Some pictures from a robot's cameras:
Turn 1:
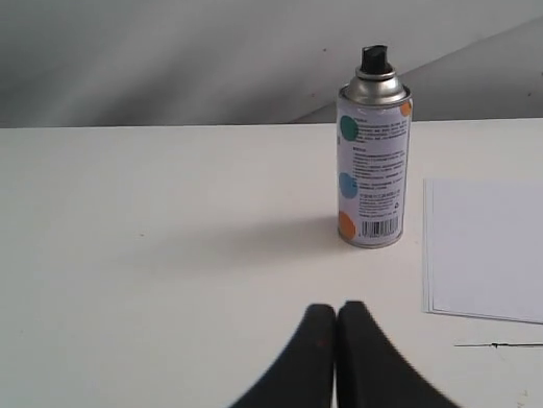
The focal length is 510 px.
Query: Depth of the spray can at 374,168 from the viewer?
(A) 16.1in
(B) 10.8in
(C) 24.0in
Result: A
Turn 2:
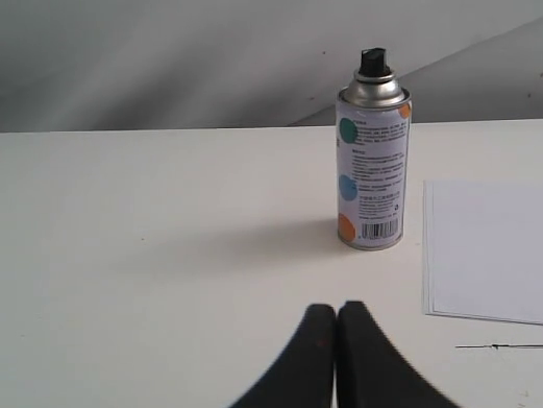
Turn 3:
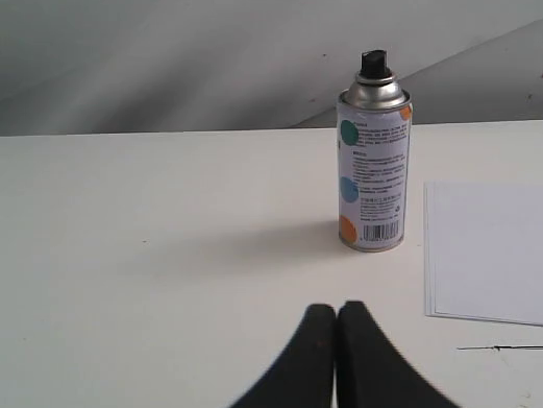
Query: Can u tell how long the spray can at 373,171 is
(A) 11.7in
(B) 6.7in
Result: B
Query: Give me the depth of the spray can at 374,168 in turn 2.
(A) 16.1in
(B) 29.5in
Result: A
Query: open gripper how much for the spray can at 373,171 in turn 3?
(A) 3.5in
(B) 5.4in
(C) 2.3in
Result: C
